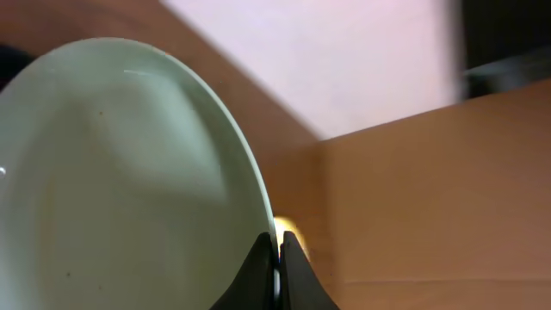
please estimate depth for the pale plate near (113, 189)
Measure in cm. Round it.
About 10cm.

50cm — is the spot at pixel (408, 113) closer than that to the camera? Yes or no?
No.

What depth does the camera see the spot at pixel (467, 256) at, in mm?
About 569mm.

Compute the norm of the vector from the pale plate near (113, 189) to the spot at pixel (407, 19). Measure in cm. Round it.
About 53cm.

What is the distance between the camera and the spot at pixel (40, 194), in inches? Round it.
About 4in.

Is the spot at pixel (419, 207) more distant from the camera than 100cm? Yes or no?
No.

